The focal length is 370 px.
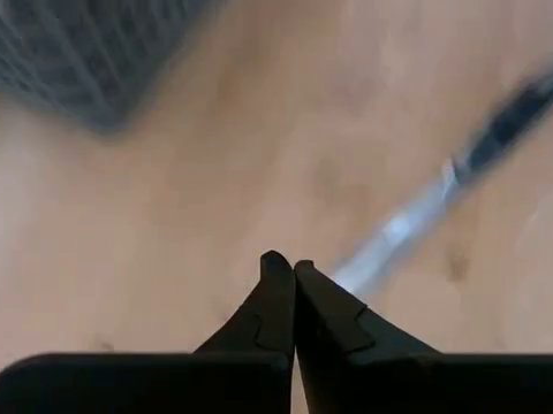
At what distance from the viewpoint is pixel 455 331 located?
149mm

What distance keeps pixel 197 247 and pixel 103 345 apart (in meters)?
0.054

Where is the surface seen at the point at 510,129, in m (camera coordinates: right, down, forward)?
(0.115, -0.038, 0.185)

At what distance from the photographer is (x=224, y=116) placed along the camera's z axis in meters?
0.187

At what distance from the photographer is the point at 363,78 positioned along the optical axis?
0.644ft

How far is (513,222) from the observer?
0.167 meters

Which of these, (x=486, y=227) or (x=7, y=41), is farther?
(x=486, y=227)

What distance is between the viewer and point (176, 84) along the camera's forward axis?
0.194m

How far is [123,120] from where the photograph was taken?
0.578ft

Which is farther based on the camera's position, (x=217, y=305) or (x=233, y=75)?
(x=233, y=75)

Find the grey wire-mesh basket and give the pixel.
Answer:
(66,46)

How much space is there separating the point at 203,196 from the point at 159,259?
34 mm

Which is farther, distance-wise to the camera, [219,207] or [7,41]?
[219,207]

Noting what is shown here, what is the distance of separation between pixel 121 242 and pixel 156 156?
44 millimetres

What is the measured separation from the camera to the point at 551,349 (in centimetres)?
14.7

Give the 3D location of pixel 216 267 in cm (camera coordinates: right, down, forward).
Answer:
(-2.6, 2.6, 15.8)

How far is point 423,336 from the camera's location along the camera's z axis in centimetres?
14.8

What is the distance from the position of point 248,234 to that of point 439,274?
0.271ft
